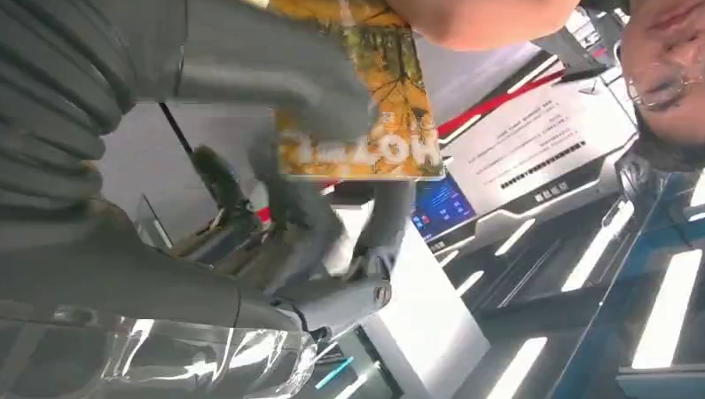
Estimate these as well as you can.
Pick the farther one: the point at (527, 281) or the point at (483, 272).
point at (483, 272)
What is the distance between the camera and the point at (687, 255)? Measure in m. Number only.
2.90
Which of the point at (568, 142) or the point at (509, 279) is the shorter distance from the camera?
point at (509, 279)
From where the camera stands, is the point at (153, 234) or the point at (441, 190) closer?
point at (153, 234)
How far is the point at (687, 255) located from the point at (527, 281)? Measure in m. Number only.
2.07
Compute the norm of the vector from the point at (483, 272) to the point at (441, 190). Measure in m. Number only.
2.50
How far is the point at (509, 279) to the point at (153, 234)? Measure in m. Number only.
4.36
